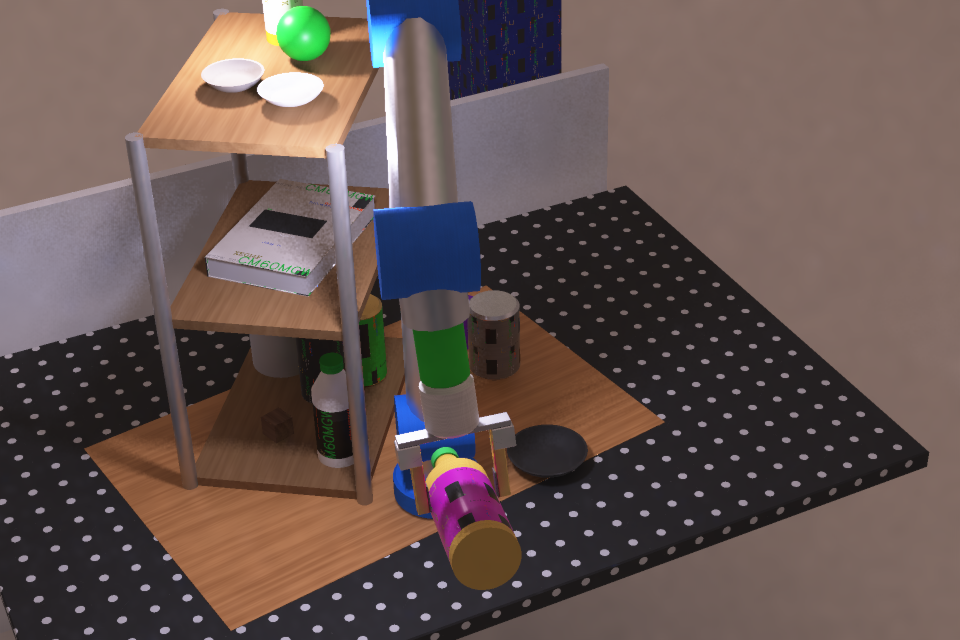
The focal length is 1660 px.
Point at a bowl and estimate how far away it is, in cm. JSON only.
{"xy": [290, 89], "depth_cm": 198.2}
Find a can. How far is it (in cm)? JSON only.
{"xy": [494, 335], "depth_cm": 232.0}
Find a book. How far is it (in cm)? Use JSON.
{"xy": [286, 239], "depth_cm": 213.3}
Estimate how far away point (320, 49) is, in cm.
202.9
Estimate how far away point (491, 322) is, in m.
2.307
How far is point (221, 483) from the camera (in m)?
2.186
